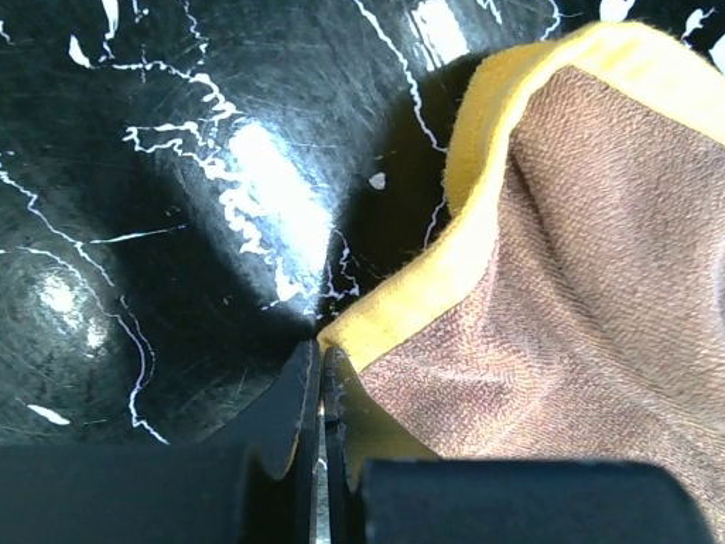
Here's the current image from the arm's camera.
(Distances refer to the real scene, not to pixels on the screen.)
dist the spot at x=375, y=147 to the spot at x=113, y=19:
6.7 cm
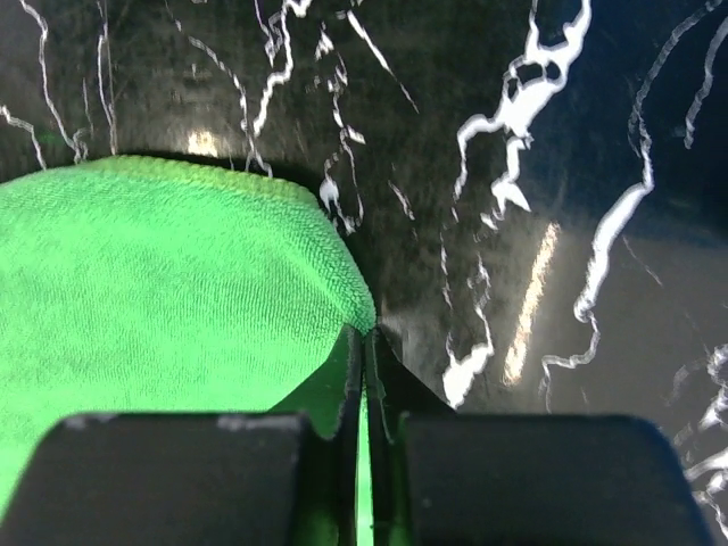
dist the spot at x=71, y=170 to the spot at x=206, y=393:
8.8 cm
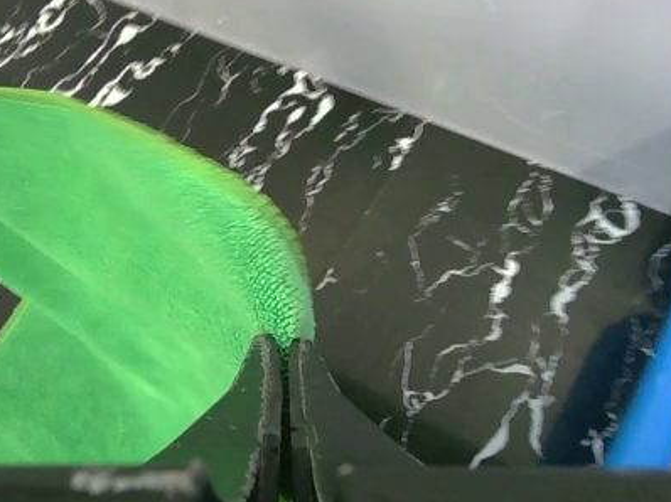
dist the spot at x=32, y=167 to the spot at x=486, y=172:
29.1 cm
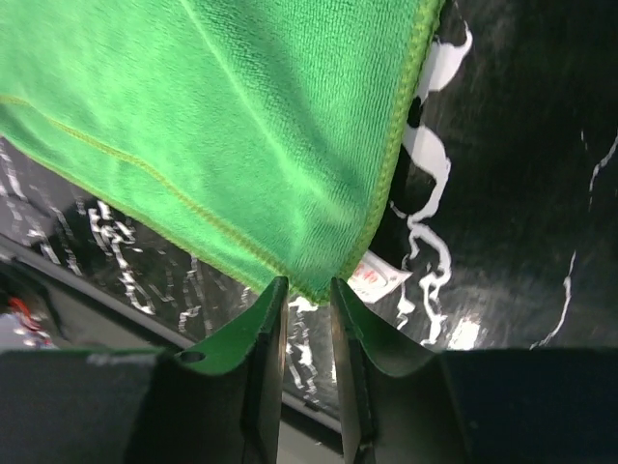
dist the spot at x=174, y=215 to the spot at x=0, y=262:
34.3 cm
